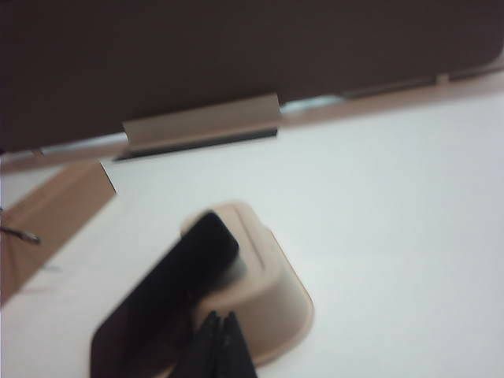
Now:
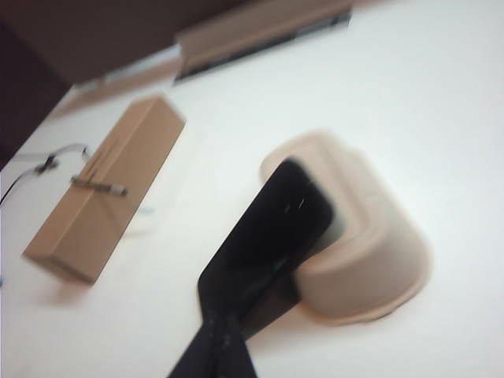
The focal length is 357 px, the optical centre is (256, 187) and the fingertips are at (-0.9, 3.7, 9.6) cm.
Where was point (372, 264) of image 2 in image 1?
[264, 305]
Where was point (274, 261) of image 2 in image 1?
[177, 298]
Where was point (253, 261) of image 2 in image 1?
[156, 302]
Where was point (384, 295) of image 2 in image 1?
[271, 341]
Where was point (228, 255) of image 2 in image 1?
[133, 303]
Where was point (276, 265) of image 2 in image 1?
[177, 301]
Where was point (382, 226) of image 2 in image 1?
[277, 269]
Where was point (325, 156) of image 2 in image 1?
[240, 220]
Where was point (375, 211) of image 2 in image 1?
[273, 260]
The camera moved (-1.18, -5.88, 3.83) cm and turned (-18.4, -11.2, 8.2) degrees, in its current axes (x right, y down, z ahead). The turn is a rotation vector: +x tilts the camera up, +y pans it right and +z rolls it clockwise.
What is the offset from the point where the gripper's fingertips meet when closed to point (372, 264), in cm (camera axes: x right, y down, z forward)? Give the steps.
Match in image 1: (264, 305)
Lens distortion: small
Without the rotation = (264, 305) rotated by (18.4, 11.2, -8.2) degrees = (342, 181)
Shift in y = 181 - 264 = -83 px
Pixels from centre = 181 - 187 = -6 px
Depth = (focal length × move down - pixels from centre × move ahead) / shift = (357 × (-5.88) - (-6) × 3.83) / (-83) = (-2099.16 - (-22.98)) / (-83) = -2076.18 / (-83) = 25.0 cm
Right of the camera = (x - centre x) × depth / focal length = (372 - 256) × 25.0 / 357 = 8.1 cm
Down from the camera = (y - centre y) × depth / focal length = (264 - 187) × 25.0 / 357 = 5.4 cm
From the fingertips = (right, down, depth) - fingertips = (8.1, 5.4, 25.0) - (-0.9, 3.7, 9.6) = (9.0, 1.7, 15.4) cm
Would the fingertips close on that exact spot? no
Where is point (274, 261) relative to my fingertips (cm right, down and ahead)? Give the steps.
Match in image 1: (177, 298)
Lens distortion: small
Without the rotation = (177, 298) rotated by (18.4, 11.2, -8.2) degrees = (258, 184)
Shift in y = 184 - 261 = -77 px
Pixels from centre = 184 - 187 = -3 px
Depth = (focal length × move down - pixels from centre × move ahead) / shift = (357 × (-5.88) - (-3) × 3.83) / (-77) = (-2099.16 - (-11.49)) / (-77) = -2087.67 / (-77) = 27.1 cm
Right of the camera = (x - centre x) × depth / focal length = (274 - 256) × 27.1 / 357 = 1.4 cm
Down from the camera = (y - centre y) × depth / focal length = (261 - 187) × 27.1 / 357 = 5.6 cm
From the fingertips = (right, down, depth) - fingertips = (1.4, 5.6, 27.1) - (-0.9, 3.7, 9.6) = (2.3, 1.9, 17.5) cm
Would the fingertips close on that exact spot? no
